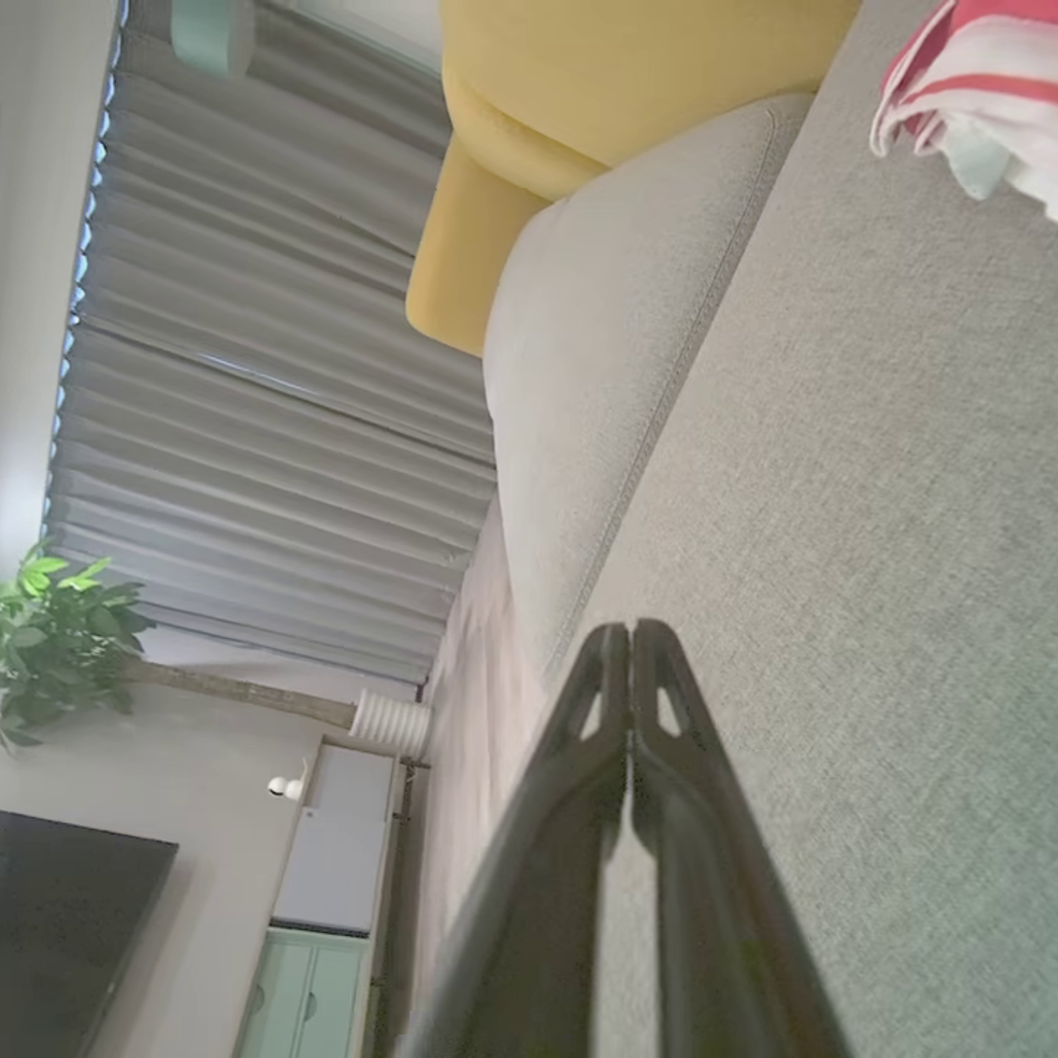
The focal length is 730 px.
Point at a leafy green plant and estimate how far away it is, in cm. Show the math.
Pixel: (50, 641)
Edges: (31, 746), (70, 565)
Size in the image = sqrt((70 - 31)^2 + (746 - 565)^2) = 185 px
Real size ≈ 76.8 cm
Distance from the camera = focal length * real size / size in the image = 730 * 76.8 / 185 = 303.0 cm
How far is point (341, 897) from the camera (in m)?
2.451
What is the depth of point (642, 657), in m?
0.093
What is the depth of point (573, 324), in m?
0.812
